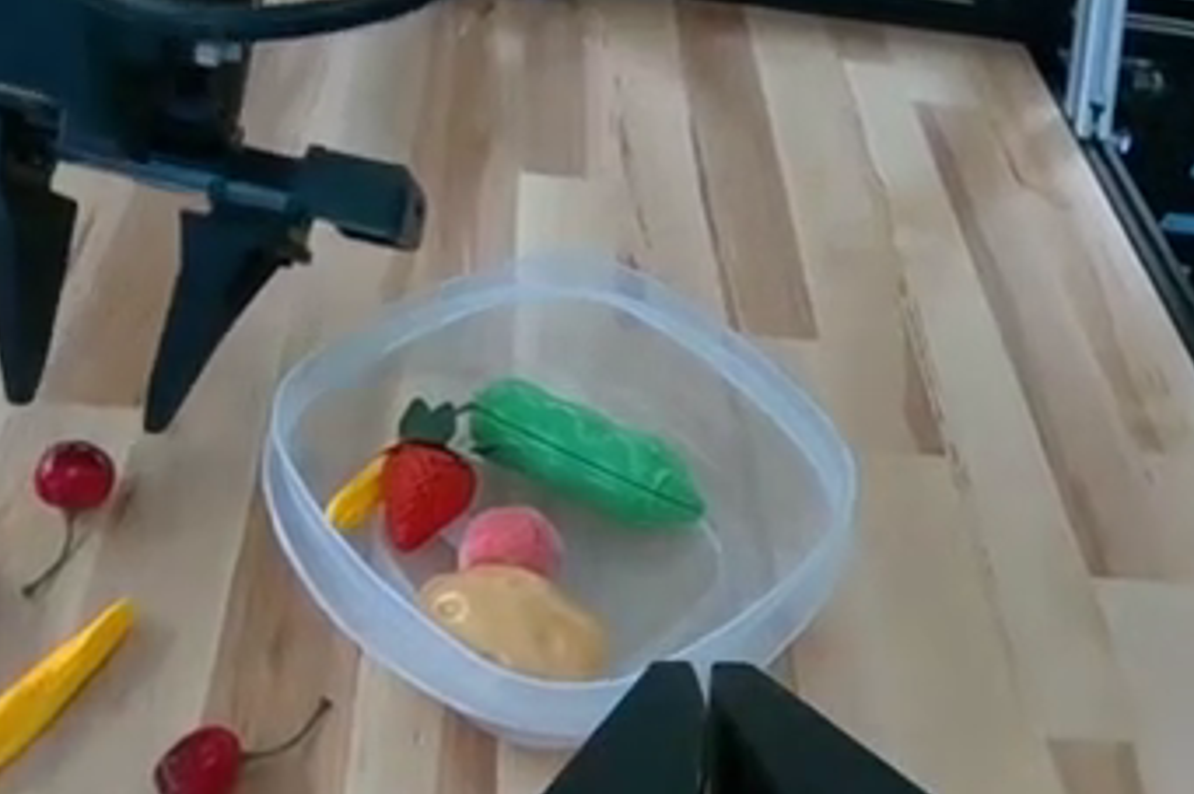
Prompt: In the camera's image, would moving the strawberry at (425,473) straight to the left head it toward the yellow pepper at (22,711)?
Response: yes

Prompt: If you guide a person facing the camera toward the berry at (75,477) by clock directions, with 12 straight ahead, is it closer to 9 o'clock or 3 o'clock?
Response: 3 o'clock

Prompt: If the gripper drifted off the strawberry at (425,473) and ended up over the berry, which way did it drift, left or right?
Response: left

